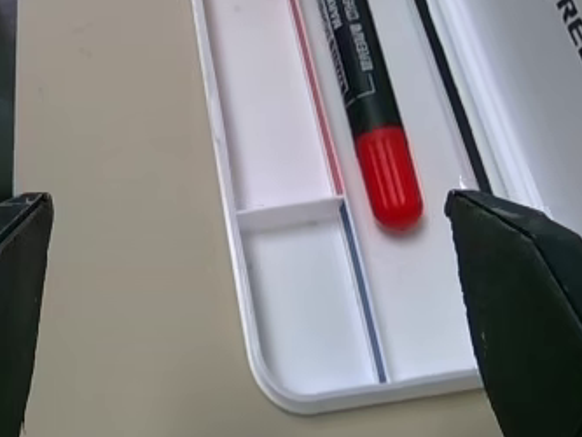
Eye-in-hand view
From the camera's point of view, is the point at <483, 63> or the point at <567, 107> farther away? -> The point at <483, 63>
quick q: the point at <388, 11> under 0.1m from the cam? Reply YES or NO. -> NO
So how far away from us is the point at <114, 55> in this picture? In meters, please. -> ~0.263m
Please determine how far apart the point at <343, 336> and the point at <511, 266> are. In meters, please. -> ~0.119m
